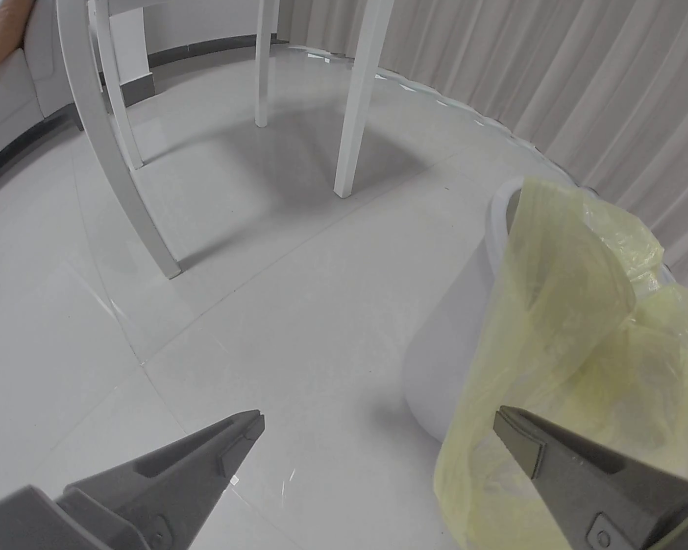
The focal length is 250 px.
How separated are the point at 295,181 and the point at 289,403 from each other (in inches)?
16.35

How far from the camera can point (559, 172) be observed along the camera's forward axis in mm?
898

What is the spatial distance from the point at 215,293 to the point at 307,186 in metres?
0.282

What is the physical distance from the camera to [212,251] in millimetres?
382

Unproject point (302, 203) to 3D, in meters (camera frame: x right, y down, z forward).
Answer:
(-0.080, -0.133, 0.470)

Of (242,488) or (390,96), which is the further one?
(390,96)

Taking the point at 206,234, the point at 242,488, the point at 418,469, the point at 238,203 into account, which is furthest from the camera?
the point at 238,203

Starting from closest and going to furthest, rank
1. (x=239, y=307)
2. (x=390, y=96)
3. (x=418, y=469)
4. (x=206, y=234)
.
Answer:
(x=418, y=469) < (x=239, y=307) < (x=206, y=234) < (x=390, y=96)

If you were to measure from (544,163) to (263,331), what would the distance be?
131.8cm

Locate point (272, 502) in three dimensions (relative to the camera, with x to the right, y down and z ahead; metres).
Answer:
(-0.082, 0.238, 0.206)

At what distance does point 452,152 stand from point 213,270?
29.72 inches

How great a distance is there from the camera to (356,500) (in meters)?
0.216

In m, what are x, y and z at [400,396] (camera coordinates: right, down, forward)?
(0.069, 0.153, 0.291)

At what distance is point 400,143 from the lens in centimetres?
68.8

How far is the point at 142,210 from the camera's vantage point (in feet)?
0.844

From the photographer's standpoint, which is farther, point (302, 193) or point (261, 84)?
point (261, 84)

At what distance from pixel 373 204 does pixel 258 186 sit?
23.3cm

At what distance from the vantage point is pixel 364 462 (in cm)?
24.2

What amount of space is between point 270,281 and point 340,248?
0.414ft

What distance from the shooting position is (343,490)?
222 millimetres

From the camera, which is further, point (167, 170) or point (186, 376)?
point (167, 170)

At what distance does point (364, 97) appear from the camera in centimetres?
34.6

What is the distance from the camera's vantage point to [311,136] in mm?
636
